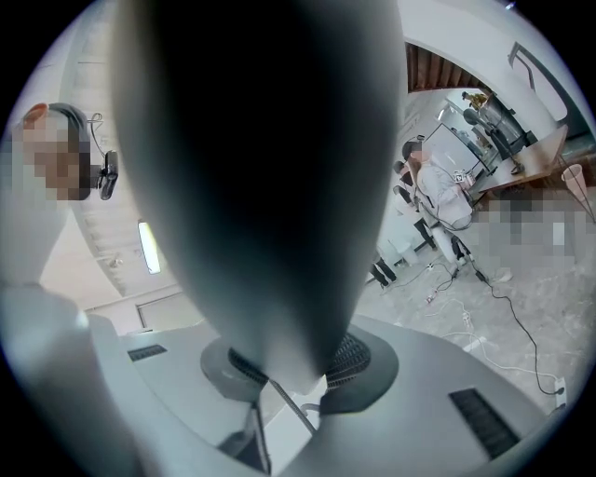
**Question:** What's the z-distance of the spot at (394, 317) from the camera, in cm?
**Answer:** 168.9 cm.

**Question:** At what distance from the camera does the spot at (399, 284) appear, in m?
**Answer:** 2.387 m.

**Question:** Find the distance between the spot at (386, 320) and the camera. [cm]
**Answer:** 178.9 cm.

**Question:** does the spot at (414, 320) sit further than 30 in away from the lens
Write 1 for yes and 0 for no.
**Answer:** 1

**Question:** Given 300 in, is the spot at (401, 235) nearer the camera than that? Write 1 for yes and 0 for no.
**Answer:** 1

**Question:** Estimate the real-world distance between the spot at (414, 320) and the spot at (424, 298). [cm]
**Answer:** 38.4 cm.

